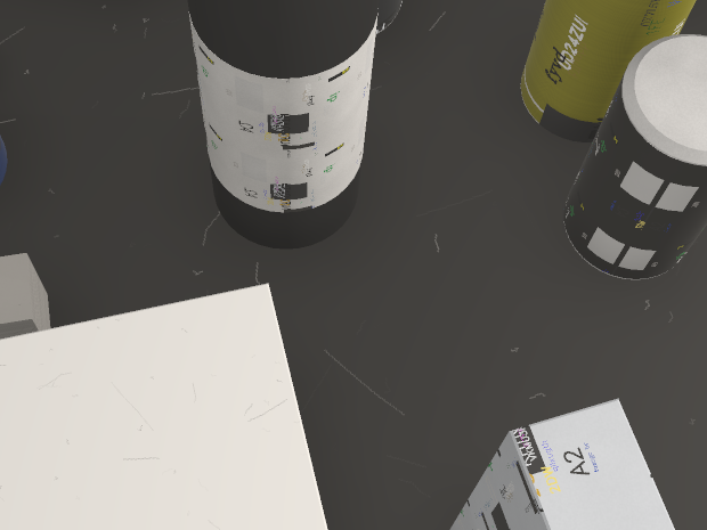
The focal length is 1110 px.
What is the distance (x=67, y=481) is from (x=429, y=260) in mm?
226

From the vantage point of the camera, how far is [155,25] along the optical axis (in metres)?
0.618

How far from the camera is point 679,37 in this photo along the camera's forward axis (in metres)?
0.480

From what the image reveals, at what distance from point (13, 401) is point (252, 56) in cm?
16.1

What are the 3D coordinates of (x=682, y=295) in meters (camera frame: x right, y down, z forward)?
(0.166, 0.016, 0.562)

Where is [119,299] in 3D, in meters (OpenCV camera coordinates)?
(-0.116, 0.017, 0.547)

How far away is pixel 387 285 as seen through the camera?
0.557 meters

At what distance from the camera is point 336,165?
504 mm

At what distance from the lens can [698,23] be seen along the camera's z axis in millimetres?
636

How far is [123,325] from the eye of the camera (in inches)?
17.31

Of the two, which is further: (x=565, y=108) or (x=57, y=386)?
(x=565, y=108)

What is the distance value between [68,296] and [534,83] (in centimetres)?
26.1

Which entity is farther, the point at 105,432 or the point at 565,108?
the point at 565,108

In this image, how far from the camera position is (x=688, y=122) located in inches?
18.14

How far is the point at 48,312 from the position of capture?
539mm

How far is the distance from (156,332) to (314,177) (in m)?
0.109
